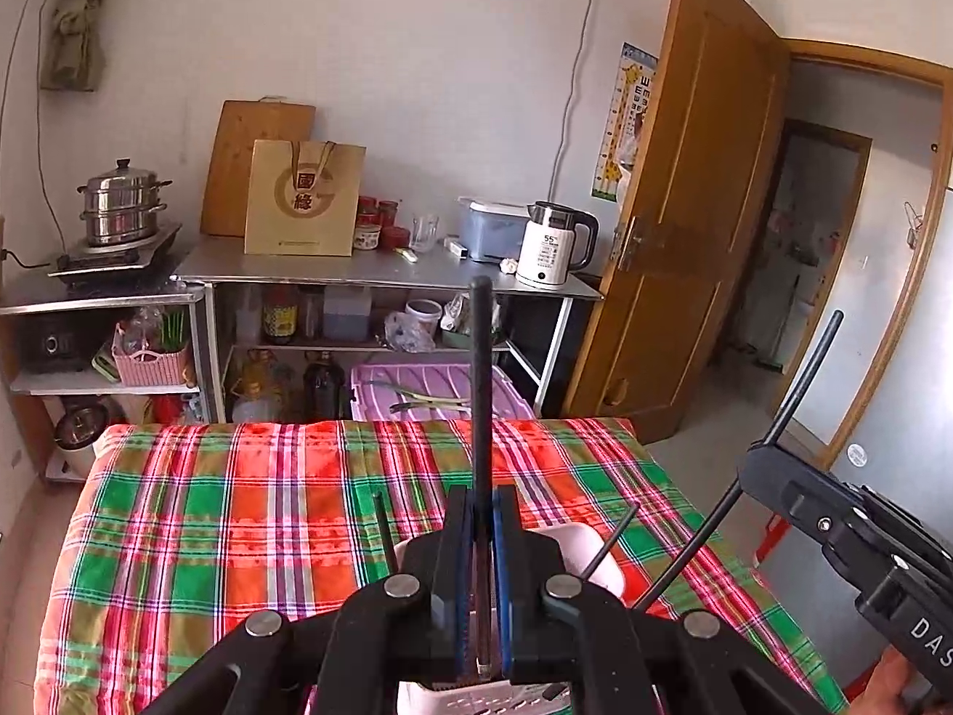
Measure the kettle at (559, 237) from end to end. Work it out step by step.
Actual span ≈ 23.5 cm
Endpoints: (551, 287), (565, 206)
Span in pixels = √((565 − 551)² + (287 − 206)²) = 82 px
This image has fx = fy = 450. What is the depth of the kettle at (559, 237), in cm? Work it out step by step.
Distance from the camera = focal length × actual span ÷ span in pixels = 450 × 23.5 ÷ 82 = 129.0 cm
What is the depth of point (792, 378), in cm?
243.2
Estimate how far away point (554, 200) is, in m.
1.61
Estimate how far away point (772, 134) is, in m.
1.33
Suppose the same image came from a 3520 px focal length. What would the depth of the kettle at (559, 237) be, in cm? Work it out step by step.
Distance from the camera = focal length × actual span ÷ span in pixels = 3520 × 23.5 ÷ 82 = 1008.8 cm
